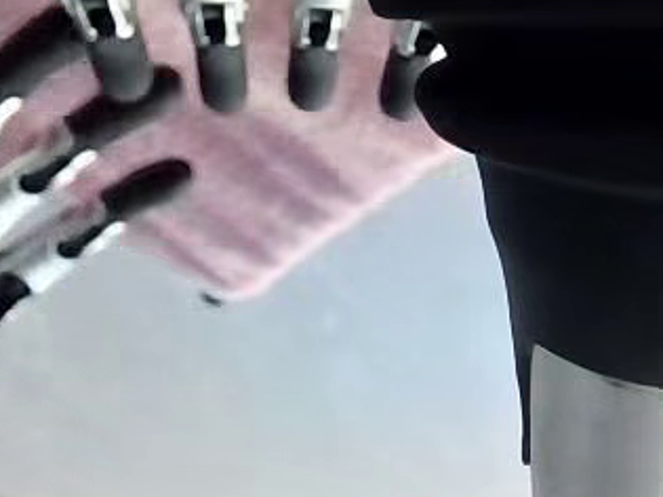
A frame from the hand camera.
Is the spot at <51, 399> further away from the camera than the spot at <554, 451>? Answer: yes
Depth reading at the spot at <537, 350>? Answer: 3.2 inches
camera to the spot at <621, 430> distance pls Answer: 3.1 inches
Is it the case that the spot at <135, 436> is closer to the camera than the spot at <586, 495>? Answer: no
